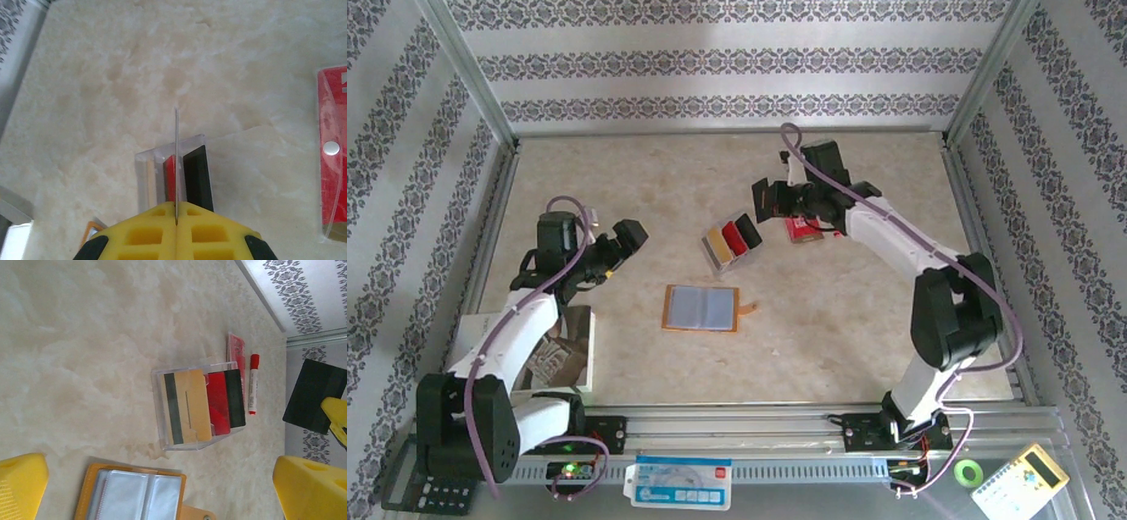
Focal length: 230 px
gripper lateral delta to the black credit card @ (236, 399)	Right by 108 mm.
the black credit card @ (236, 399) depth estimate	324 mm.
